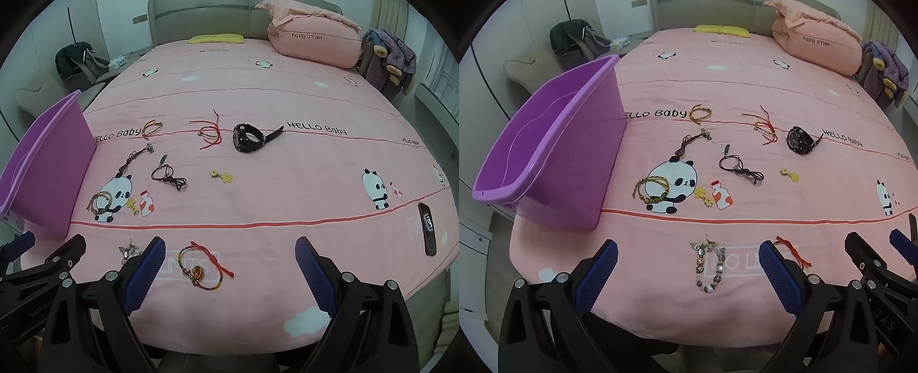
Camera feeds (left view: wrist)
> Distance of the amber pendant at pixel column 201, row 270 relative to the black watch at pixel column 247, row 138? (in m) Leave out the unit.
0.262
> Say the depth of the amber pendant at pixel column 201, row 270. (in m) Leave out the unit.
0.233
> In this image, which is closer: the black watch at pixel column 247, row 138 or the point at column 248, row 225?
point at column 248, row 225
> What is the direct line distance between the point at column 303, row 181 and the point at column 376, row 180? (in m) Leave out the unit.
0.223
> Depth difference? the point at column 376, row 180 vs. the point at column 325, row 215. (in m) Leave out the unit.
0.044
> Where along the depth axis is the point at column 118, row 170, counting from the camera? (in m) Leave out the unit.
0.334
> Is the point at column 237, row 334 farther from the camera than the point at column 140, row 118, or is it the other way around?
point at column 140, row 118
